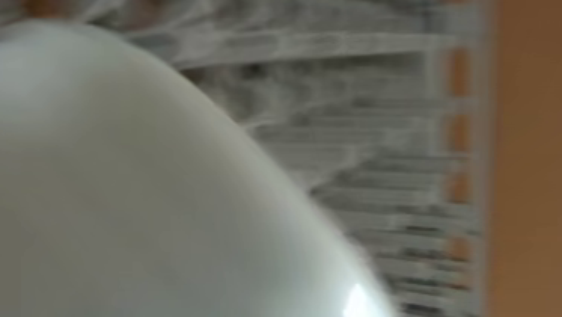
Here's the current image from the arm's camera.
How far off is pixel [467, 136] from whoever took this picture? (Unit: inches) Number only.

18.7

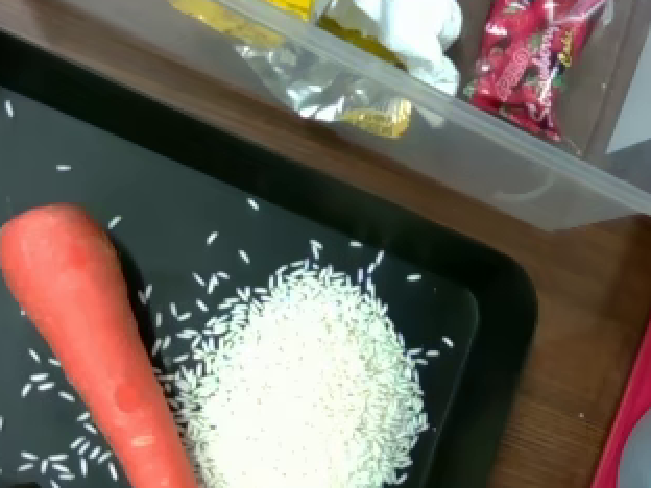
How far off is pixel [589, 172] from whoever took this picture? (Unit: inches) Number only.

9.2

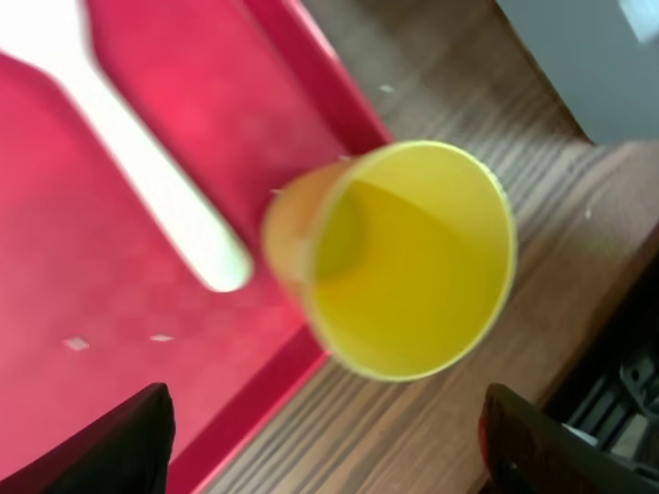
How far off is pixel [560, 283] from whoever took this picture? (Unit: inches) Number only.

11.5

